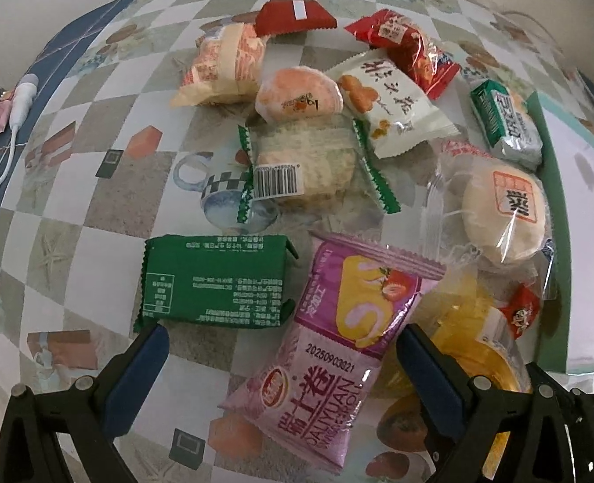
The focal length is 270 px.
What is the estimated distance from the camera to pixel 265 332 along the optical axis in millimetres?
133

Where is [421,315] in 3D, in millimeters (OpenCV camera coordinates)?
(68, 40, 132)

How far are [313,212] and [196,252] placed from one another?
6.6cm

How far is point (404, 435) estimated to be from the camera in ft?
0.376

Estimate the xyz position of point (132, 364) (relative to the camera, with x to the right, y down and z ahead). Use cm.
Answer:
(-5.4, 4.0, 7.0)

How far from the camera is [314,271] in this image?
110 millimetres

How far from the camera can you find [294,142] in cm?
13.6

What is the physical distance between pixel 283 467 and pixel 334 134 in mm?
185

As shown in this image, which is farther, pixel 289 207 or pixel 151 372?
pixel 289 207

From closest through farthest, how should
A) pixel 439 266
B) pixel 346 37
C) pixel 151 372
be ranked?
pixel 151 372 → pixel 439 266 → pixel 346 37

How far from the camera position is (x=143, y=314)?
112 millimetres

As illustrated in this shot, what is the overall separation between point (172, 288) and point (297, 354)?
64 mm

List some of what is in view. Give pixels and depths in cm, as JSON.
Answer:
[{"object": "patterned tablecloth", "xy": [106, 193], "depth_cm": 15.7}, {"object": "green packet", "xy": [216, 283], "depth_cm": 11.4}, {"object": "pink cake-roll packet", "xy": [325, 368], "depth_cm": 9.1}]

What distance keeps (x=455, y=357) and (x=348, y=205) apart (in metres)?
0.097

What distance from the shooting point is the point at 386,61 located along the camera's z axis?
15.7 cm

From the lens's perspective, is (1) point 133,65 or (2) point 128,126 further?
(1) point 133,65

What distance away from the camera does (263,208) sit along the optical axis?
149 millimetres

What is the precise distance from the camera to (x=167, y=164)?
0.160 meters
